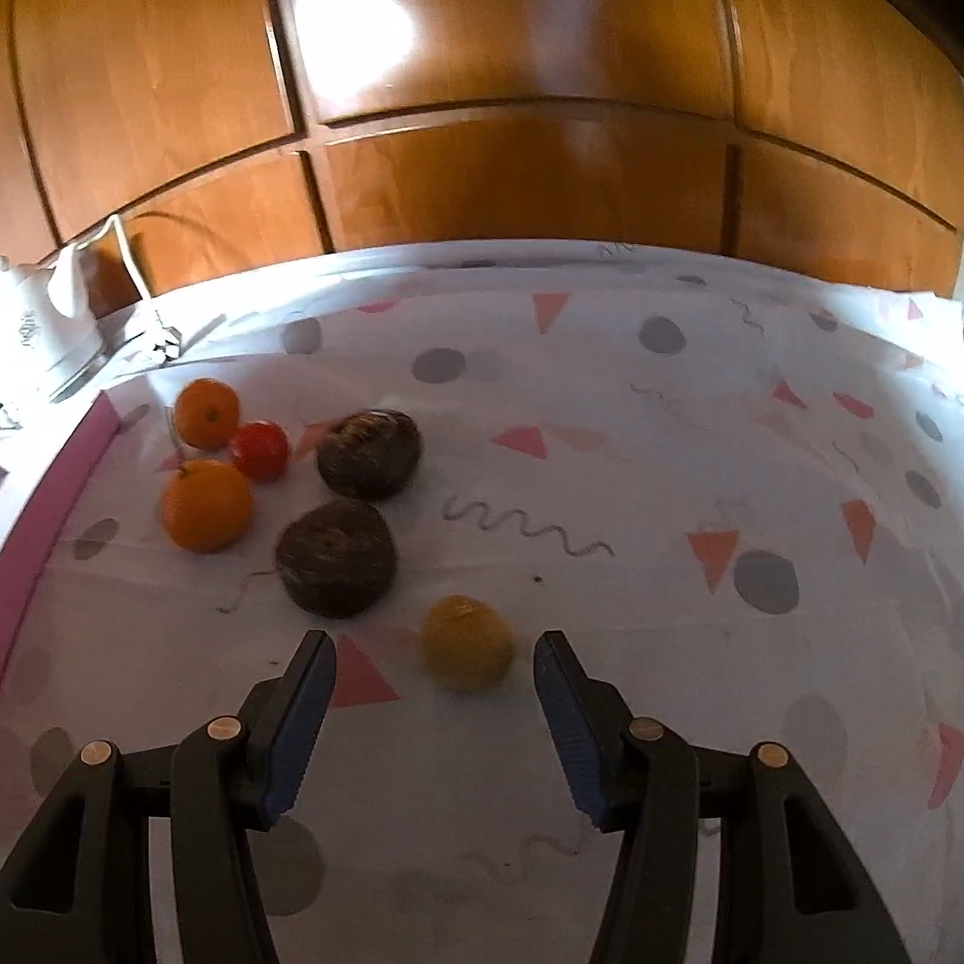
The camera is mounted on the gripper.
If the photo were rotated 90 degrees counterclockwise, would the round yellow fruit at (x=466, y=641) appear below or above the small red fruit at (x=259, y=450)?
Above

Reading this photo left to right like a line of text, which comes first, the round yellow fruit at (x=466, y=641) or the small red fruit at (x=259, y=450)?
The small red fruit

